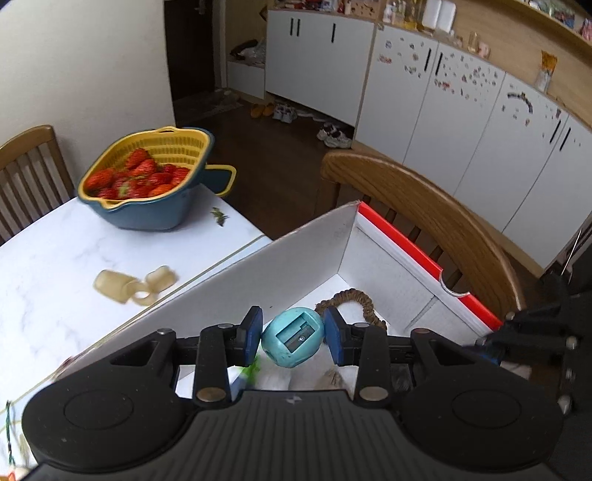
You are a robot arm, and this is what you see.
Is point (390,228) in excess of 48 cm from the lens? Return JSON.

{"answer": false}

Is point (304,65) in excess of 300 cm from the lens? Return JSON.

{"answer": false}

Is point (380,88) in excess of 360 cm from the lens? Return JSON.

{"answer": false}

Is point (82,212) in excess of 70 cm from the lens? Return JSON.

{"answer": false}

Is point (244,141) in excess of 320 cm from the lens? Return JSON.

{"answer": false}

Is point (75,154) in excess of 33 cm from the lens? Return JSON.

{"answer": true}

